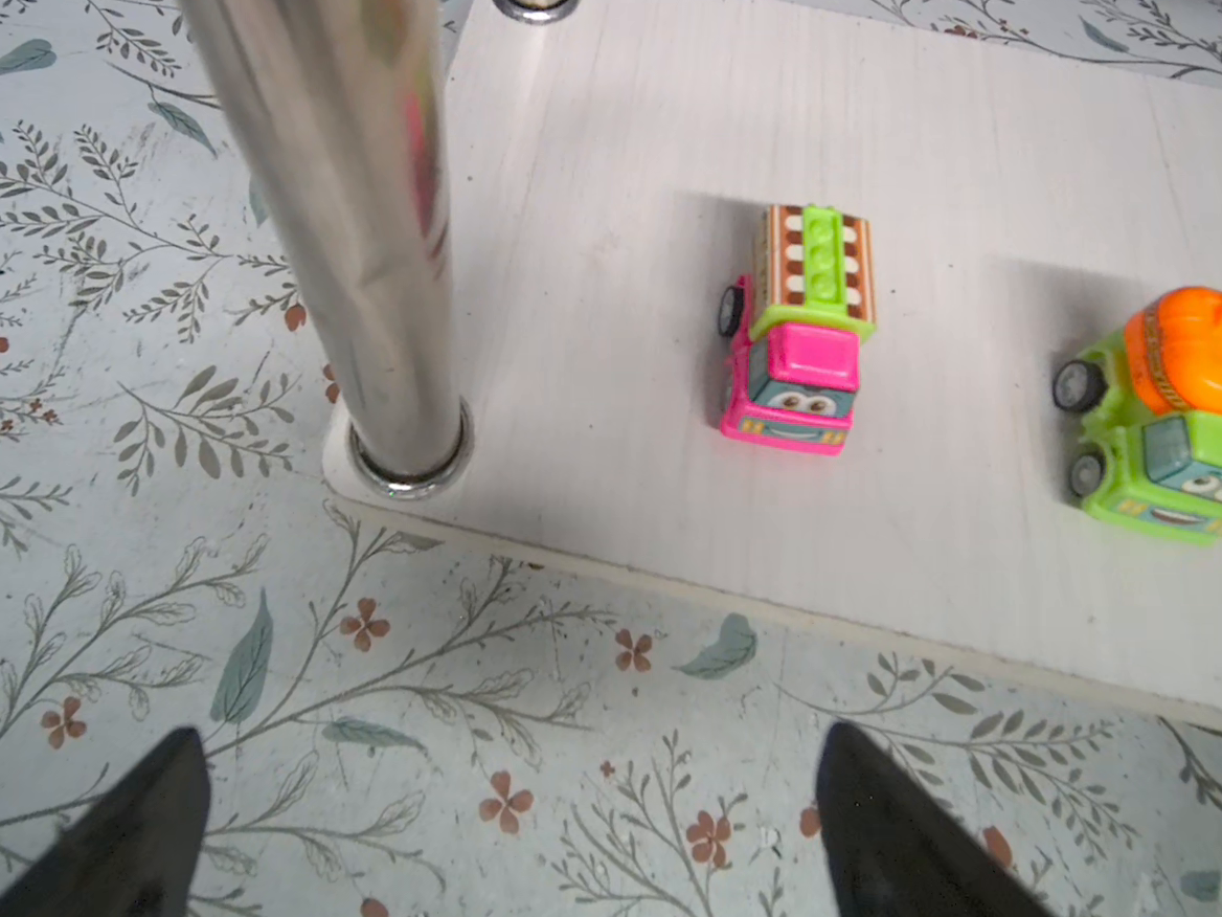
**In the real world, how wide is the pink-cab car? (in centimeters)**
3.6 cm

